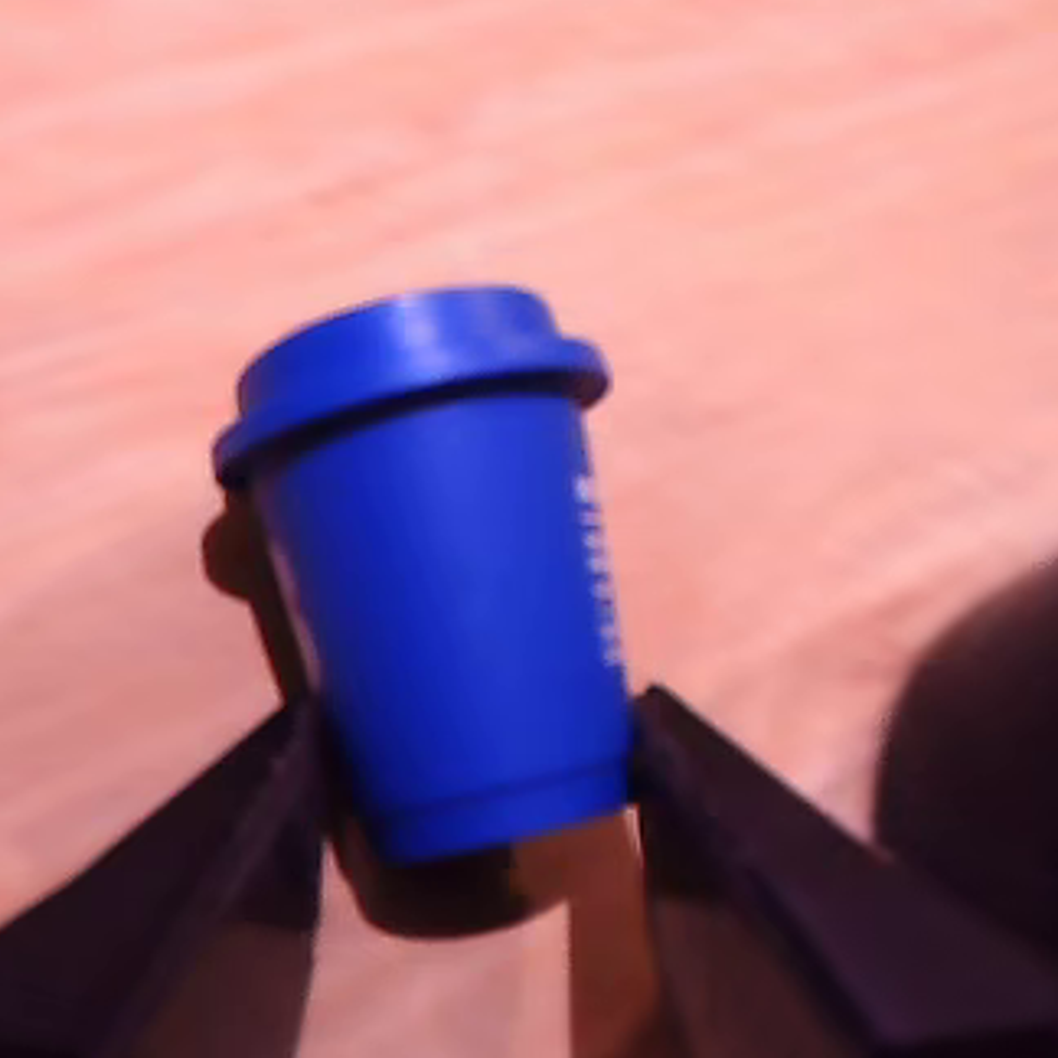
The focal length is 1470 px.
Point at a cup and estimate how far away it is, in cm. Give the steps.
Position in the image: (409, 439)
Endpoints: (377, 301), (529, 835)
Span in pixels = sqrt((529 - 377)^2 + (835 - 301)^2) = 555 px
Physical span: about 4.4 cm
Distance = focal length * physical span / span in pixels = 1470 * 4.4 / 555 = 11.7 cm
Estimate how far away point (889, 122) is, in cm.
19.6
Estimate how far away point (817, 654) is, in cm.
15.8
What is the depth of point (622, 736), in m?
0.120
